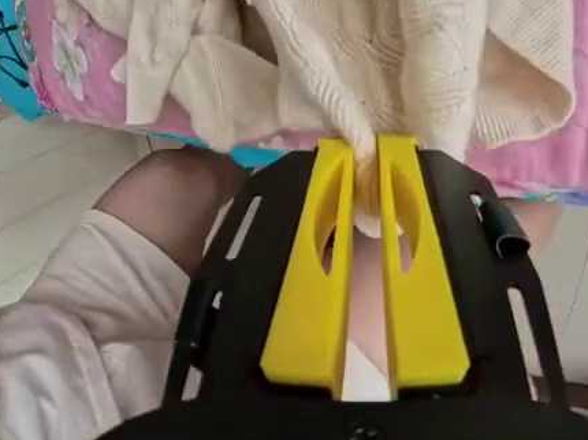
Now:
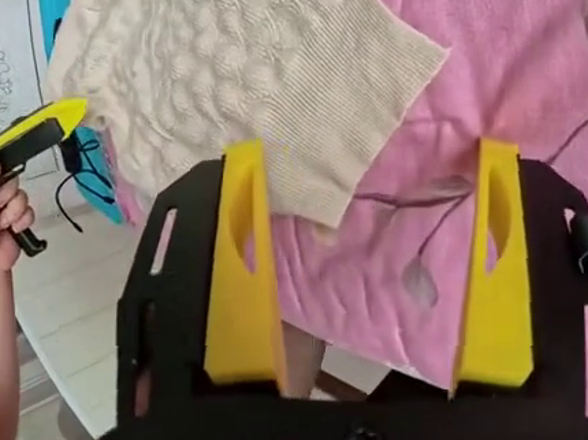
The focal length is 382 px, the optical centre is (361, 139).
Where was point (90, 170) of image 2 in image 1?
[9, 55]
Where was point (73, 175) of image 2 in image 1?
out of view
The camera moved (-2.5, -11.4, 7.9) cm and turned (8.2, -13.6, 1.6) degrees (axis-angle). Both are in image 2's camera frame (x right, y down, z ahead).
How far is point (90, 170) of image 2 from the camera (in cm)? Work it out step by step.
In image 1: (9, 55)
Lens distortion: too large to triangulate
Depth by eye ≈ 64.2 cm
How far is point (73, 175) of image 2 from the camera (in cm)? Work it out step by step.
In image 1: out of view, so can't triangulate
Depth by eye ≈ 73.4 cm
